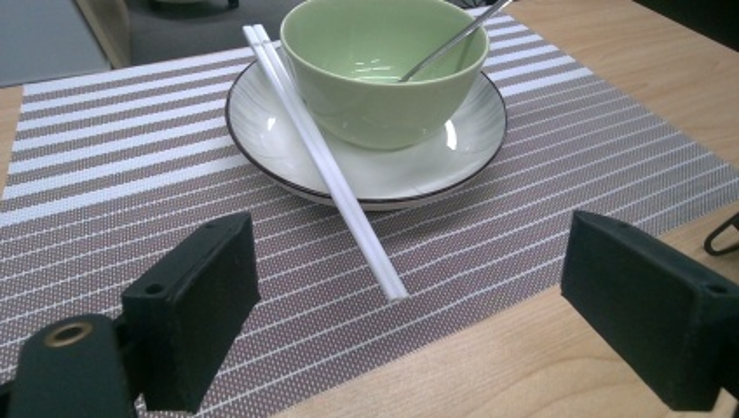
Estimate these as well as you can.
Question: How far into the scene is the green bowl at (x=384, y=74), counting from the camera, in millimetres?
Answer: 278 millimetres

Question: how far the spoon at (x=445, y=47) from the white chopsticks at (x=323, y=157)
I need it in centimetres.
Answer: 10.9 centimetres

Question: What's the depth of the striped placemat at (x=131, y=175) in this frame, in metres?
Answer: 0.238 metres

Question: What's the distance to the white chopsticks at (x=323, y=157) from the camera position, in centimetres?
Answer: 20.0 centimetres

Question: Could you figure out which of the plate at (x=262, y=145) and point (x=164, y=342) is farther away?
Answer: the plate at (x=262, y=145)

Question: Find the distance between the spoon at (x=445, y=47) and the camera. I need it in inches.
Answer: 9.3 inches

